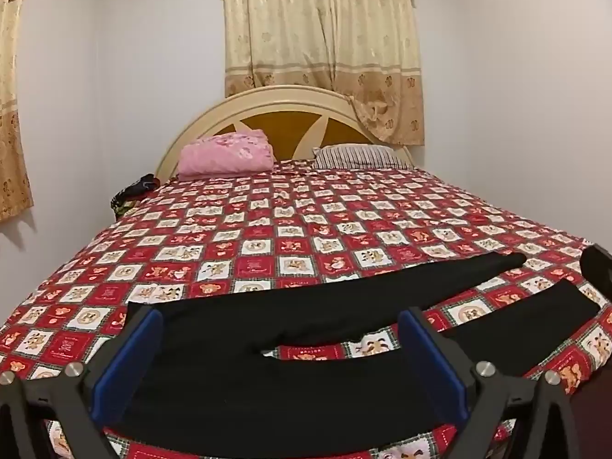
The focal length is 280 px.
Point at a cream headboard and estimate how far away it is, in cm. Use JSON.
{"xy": [300, 120], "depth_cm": 172.7}
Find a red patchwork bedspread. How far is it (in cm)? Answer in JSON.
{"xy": [295, 226], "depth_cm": 80.2}
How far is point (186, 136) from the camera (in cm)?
180.9
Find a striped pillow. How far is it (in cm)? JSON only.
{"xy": [341, 155], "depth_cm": 155.9}
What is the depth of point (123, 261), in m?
0.653
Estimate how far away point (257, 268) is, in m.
0.588
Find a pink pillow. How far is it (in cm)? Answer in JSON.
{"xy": [239, 153], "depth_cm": 148.4}
